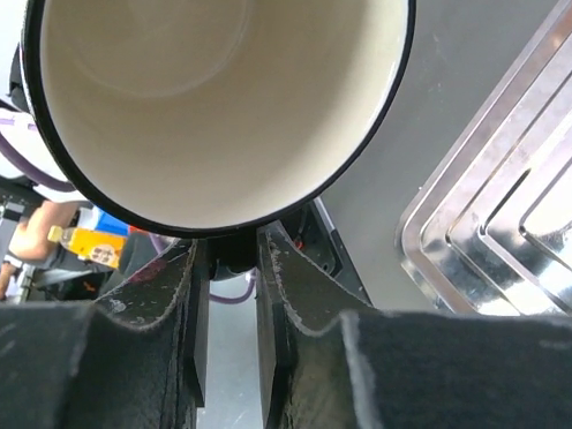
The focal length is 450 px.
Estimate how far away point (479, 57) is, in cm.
41.7
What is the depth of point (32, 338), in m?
0.032
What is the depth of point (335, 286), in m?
0.085
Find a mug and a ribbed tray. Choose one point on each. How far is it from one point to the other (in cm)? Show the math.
Mug: pixel (220, 49), depth ≈ 15.0 cm
Ribbed tray: pixel (525, 221), depth ≈ 32.6 cm
Gap across the image ≈ 22.7 cm
Depth gap = 32.6 − 15.0 = 17.6 cm
Total distance = √(gap across the image² + depth gap²) = √(22.7² + 17.6²) = 28.7 cm
